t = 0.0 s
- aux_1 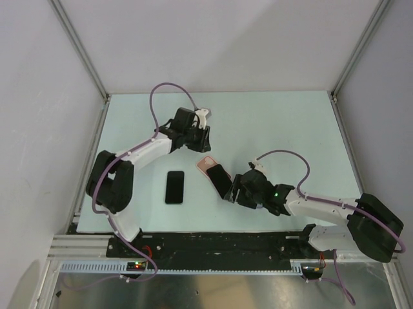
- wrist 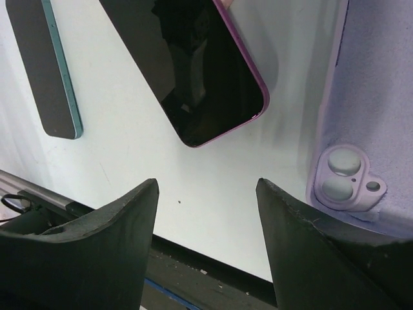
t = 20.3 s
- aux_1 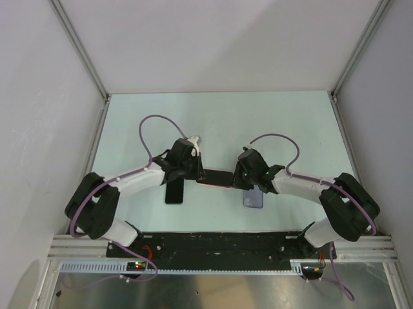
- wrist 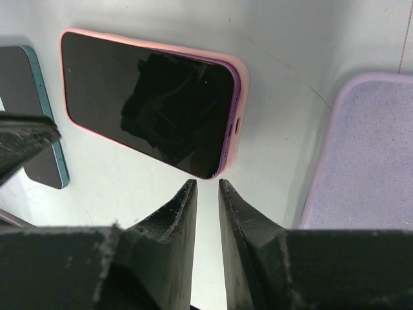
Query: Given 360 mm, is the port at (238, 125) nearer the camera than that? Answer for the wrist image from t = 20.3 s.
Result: Yes.
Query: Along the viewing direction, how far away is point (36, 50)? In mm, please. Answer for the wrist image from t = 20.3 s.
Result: It's 224 mm away.
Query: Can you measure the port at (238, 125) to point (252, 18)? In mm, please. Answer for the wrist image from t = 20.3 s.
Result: Approximately 58 mm.
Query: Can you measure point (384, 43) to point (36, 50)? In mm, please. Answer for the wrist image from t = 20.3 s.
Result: Close to 264 mm.
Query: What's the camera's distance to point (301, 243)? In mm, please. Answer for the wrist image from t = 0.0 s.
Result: Roughly 81 mm.
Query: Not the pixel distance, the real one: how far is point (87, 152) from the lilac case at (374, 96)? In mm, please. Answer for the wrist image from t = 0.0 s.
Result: I'd say 278 mm.
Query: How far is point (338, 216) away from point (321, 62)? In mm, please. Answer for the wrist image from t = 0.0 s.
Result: Roughly 89 mm.
